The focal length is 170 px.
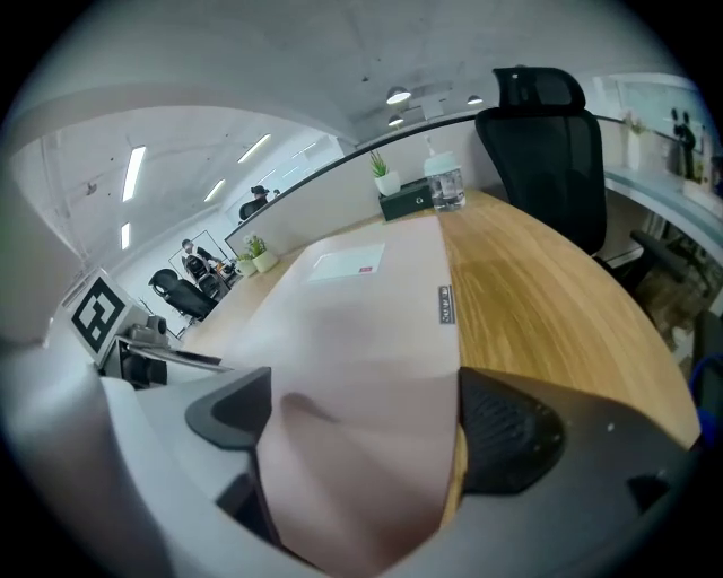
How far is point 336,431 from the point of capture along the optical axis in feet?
0.224

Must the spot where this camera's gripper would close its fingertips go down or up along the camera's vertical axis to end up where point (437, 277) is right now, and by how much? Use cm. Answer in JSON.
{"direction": "up", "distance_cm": 5.8}

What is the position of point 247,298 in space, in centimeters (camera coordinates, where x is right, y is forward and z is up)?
(-40.4, 54.2, -5.2)

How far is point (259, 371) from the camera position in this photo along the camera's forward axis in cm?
7.2

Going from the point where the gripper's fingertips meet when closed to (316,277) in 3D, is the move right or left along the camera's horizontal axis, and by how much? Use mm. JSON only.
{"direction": "left", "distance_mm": 36}

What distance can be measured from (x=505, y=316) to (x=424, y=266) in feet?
0.398

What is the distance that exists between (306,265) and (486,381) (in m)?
0.192

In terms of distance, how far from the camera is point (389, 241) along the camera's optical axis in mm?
159

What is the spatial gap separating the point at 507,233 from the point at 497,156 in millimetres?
363

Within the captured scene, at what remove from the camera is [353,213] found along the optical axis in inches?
26.37

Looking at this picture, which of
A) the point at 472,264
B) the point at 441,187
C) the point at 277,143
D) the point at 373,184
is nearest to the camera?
the point at 472,264

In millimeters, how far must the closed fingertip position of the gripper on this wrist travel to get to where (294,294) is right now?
87

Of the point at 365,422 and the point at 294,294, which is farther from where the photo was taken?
the point at 294,294

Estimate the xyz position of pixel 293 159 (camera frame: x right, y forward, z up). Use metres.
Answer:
(-1.917, 3.996, 3.528)

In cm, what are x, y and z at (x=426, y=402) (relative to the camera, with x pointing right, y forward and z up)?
(3.0, 6.6, -5.4)

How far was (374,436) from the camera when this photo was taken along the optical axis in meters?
0.062

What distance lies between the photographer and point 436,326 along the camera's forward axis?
9.2 cm

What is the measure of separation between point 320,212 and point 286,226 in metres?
0.193

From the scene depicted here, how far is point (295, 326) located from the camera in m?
0.128

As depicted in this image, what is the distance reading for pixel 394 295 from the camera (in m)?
0.115

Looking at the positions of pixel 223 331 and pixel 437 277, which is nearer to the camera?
pixel 437 277

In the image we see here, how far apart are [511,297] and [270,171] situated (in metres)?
5.863

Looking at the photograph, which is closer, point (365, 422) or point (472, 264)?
point (365, 422)

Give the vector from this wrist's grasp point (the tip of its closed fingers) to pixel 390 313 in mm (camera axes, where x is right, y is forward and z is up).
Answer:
(26, 1, 34)

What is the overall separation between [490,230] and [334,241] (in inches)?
11.47

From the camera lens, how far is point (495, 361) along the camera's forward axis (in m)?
0.124

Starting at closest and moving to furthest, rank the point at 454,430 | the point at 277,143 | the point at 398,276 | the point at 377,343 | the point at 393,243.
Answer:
the point at 454,430 < the point at 377,343 < the point at 398,276 < the point at 393,243 < the point at 277,143
